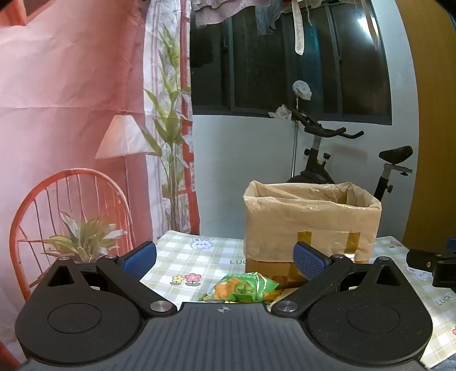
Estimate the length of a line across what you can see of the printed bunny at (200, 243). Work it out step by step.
Actual size ≈ 6.5 cm
Edges: (191, 243), (210, 243)
Apparent size = 210 - 191 = 19 px
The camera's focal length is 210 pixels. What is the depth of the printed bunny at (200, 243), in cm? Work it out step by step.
Depth = focal length * actual size / apparent size = 210 * 6.5 / 19 = 71.8 cm
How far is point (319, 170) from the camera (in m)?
1.45
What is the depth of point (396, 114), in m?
1.06
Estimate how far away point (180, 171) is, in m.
0.91
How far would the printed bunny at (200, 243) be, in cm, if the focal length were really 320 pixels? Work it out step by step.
Depth = focal length * actual size / apparent size = 320 * 6.5 / 19 = 109.5 cm
